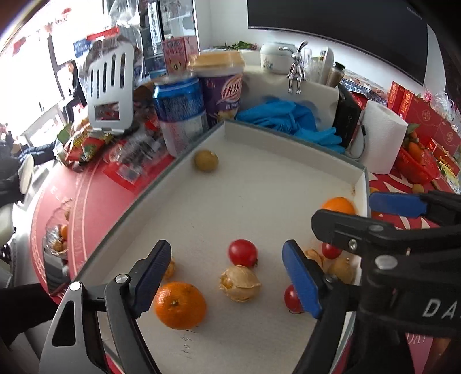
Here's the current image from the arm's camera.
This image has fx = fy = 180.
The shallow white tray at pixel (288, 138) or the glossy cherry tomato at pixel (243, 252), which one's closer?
Pretty sure it's the glossy cherry tomato.
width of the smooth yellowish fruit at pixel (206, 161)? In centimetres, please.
About 3.1cm across.
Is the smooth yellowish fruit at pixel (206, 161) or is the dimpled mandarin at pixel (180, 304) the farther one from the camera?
The smooth yellowish fruit is further away.
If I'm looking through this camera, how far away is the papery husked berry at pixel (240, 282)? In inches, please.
Close to 4.3in.
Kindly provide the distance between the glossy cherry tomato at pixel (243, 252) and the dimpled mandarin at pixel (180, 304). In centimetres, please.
Roughly 6.1cm.
